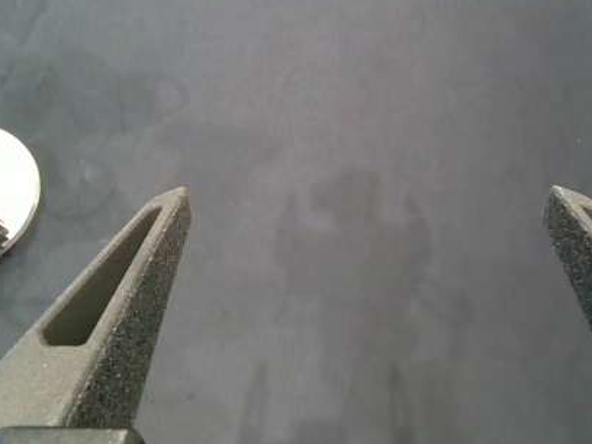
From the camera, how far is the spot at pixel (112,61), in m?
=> ~0.463 m
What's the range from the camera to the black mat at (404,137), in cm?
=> ~43.2 cm
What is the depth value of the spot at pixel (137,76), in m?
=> ~0.457 m
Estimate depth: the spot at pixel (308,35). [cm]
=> ~47.2 cm
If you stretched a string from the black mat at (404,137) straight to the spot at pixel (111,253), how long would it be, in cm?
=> ~37.1 cm
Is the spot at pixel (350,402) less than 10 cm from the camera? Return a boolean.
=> false
